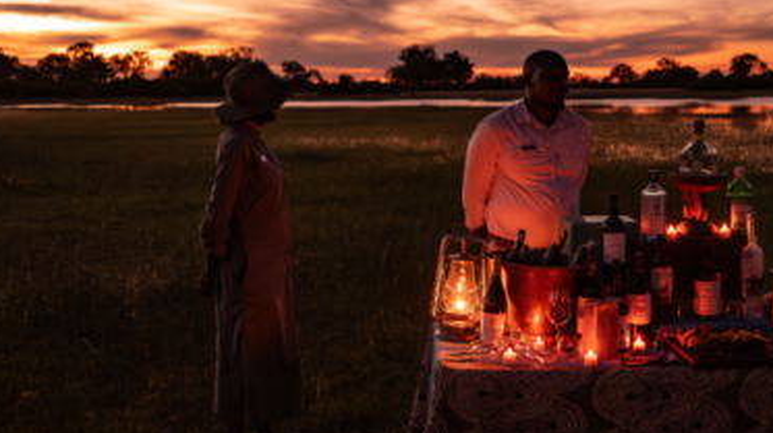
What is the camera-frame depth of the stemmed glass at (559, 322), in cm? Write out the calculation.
Opposite edges: (560, 288), (560, 354)
Actual size across the line of sight ≈ 34.6 cm
Size in pixels = 354 − 288 = 66 px
Focal length ≈ 760 px
Distance from the camera = focal length × actual size ÷ size in pixels = 760 × 34.6 ÷ 66 = 398.4 cm
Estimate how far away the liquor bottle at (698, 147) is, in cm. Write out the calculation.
Opposite edges: (698, 119), (698, 172)
Actual size across the line of sight ≈ 34.3 cm
Size in pixels = 172 − 119 = 53 px
Distance from the camera = focal length × actual size ÷ size in pixels = 760 × 34.3 ÷ 53 = 491.8 cm
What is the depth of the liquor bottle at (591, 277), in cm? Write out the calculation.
Opposite edges: (593, 241), (590, 297)
Actual size across the line of sight ≈ 30.5 cm
Size in pixels = √((593 − 590)² + (297 − 241)²) = 56 px
Distance from the camera = focal length × actual size ÷ size in pixels = 760 × 30.5 ÷ 56 = 413.9 cm
